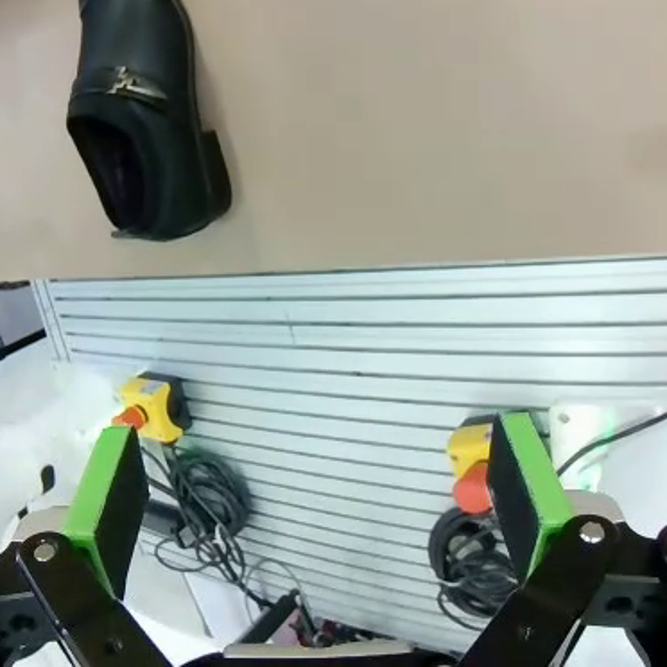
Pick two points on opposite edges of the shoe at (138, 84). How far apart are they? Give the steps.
Real size ~ 9.9 cm
Endpoints: (70, 102), (192, 71)
Size in the image = sqrt((192 - 70)**2 + (102 - 71)**2) = 126 px
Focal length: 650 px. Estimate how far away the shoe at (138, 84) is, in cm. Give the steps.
Distance from the camera = focal length * real size / size in the image = 650 * 9.9 / 126 = 51.1 cm
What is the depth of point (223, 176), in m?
0.524
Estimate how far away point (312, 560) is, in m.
0.867
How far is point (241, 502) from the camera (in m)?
0.883
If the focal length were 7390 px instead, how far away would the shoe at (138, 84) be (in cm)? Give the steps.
Distance from the camera = focal length * real size / size in the image = 7390 * 9.9 / 126 = 580.6 cm
